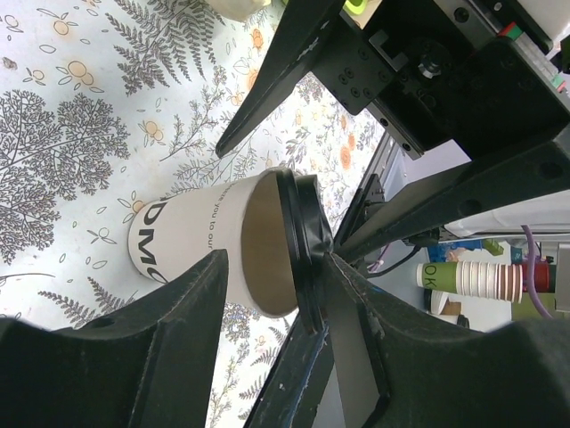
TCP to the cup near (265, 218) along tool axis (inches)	1.3
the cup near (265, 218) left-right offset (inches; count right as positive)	-0.2
